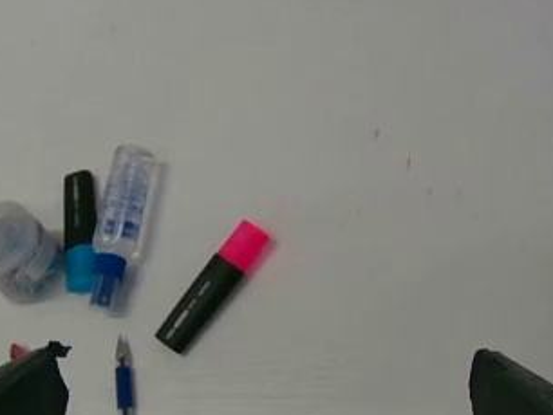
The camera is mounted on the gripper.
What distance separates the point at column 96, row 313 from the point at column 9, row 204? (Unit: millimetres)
101 millimetres
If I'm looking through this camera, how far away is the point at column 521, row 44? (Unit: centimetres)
53.6 centimetres
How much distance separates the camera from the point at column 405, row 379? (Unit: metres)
0.439 metres
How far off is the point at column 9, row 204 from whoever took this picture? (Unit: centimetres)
52.5 centimetres
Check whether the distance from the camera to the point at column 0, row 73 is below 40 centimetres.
no
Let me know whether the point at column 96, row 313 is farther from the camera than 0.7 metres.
no
